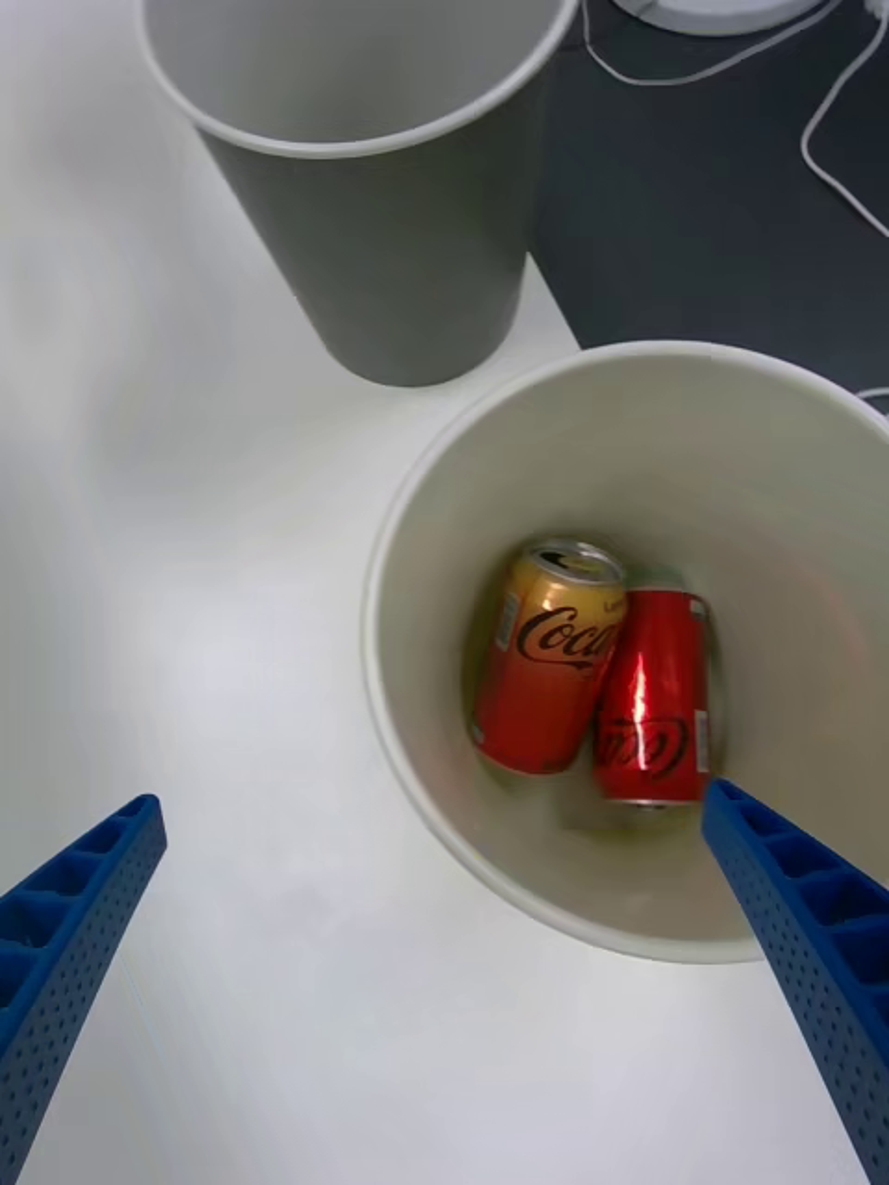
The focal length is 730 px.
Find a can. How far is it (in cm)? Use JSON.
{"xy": [547, 652], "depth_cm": 35.2}
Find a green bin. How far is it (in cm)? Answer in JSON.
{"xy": [425, 611], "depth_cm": 31.1}
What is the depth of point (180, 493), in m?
0.53
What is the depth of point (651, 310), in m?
0.54
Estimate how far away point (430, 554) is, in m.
0.30
